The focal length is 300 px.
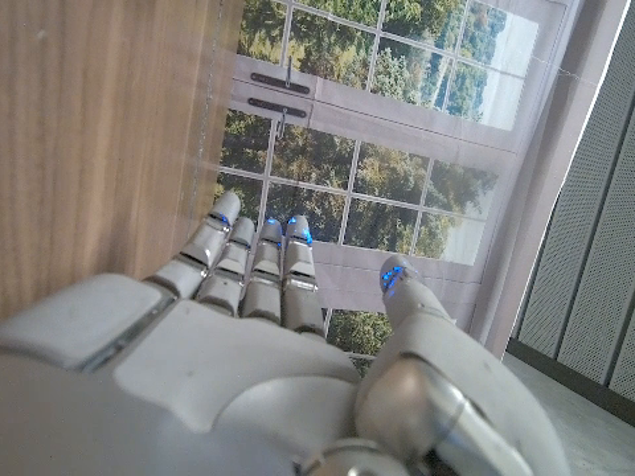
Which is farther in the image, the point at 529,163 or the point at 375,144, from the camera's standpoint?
the point at 529,163

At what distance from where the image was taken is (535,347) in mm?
1440

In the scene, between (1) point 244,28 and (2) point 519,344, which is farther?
(2) point 519,344

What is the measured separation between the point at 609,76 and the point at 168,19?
1.900 meters

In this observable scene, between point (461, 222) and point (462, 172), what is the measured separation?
0.120 meters

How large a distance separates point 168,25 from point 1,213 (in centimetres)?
16.8

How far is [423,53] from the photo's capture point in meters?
0.698

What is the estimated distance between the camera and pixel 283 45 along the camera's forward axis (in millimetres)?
631

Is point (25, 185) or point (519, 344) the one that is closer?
point (25, 185)

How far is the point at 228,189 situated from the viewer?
0.646 meters

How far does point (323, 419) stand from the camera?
0.194ft

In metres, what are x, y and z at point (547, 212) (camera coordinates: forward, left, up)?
(0.813, -0.612, 0.063)

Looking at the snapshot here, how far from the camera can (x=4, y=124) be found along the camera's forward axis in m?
0.081

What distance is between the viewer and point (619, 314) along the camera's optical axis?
1.182 metres

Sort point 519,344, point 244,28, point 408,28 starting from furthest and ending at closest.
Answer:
point 519,344
point 408,28
point 244,28

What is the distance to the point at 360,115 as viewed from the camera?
689 millimetres

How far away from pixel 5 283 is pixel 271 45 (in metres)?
0.659

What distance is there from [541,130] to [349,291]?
630 mm

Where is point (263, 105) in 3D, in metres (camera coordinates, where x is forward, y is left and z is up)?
(0.638, 0.116, 0.262)

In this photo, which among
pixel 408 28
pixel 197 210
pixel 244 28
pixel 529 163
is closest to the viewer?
pixel 197 210

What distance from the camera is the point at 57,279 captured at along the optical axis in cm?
11.7

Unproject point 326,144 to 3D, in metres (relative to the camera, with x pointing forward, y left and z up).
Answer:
(0.681, -0.018, 0.195)

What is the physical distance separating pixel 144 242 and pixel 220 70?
0.320 metres
